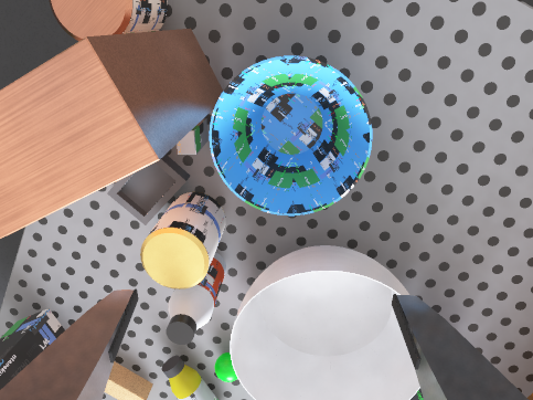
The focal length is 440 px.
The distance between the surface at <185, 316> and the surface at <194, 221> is 10 centimetres.
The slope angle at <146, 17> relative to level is 90°.
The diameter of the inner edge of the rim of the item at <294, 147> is 15 centimetres.
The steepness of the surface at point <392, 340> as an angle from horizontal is 67°.
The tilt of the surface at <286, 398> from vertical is 5°.
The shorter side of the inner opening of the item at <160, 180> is 4 centimetres.
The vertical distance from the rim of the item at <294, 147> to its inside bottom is 7 centimetres.
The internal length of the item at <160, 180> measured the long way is 7 centimetres.
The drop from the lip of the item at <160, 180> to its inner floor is 1 centimetre.
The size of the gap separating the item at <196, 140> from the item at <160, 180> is 3 centimetres.
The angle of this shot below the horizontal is 67°.
